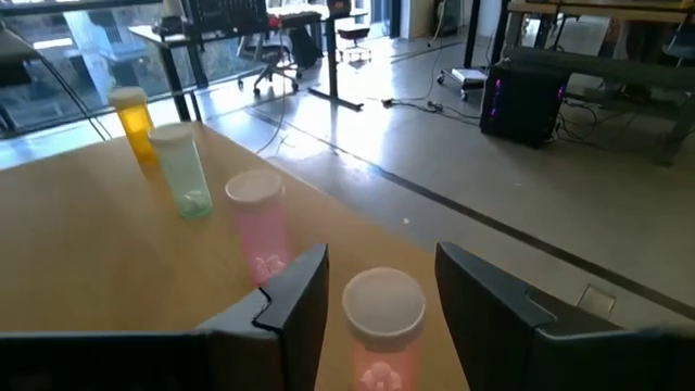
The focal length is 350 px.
**Can you tell me whether the orange bottle @ 135,123 or the green bottle @ 182,168 is closer to the camera?**
the green bottle

**Along the optical axis, what's the offset from the pink bottle @ 258,222 to point 103,39? A rough figure will do.**
approximately 2.83 m

**In this image, is point 260,118 over 1 m away from the camera? Return a boolean.**
true

**So how far away from us is the reddish-pink bottle @ 382,325 in this picture? A rough figure will do.**
approximately 0.10 m

**Depth of point 361,194 from the viewer? A rough figure will do.**
approximately 1.99 m

**Find the depth of point 291,376. A rough figure will do.**
approximately 0.06 m

**Tell me whether point 226,294 is closer to the camera than point 533,238. Return a boolean.**
true

**What distance is point 535,111 from the camera at? A rough figure will do.**
approximately 2.31 m

